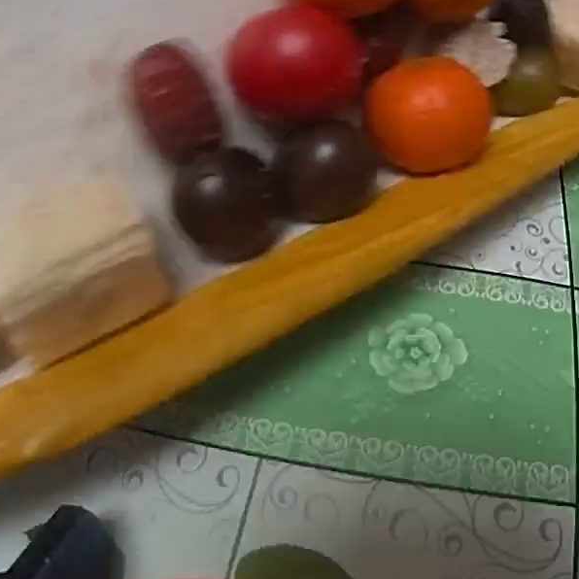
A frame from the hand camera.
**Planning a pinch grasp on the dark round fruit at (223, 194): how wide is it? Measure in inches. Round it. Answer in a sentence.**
To fit around the dark round fruit at (223, 194), the fingers should spread 1 in.

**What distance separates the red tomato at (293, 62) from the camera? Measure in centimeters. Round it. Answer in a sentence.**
The distance between the lens and the red tomato at (293, 62) is 12 cm.

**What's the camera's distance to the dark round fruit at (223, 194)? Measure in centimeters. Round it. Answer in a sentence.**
The estimated depth of the dark round fruit at (223, 194) from the camera is 13 cm.

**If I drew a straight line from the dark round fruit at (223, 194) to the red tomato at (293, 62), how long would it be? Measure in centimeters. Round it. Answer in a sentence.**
The distance of the dark round fruit at (223, 194) from the red tomato at (293, 62) is about 3 cm.

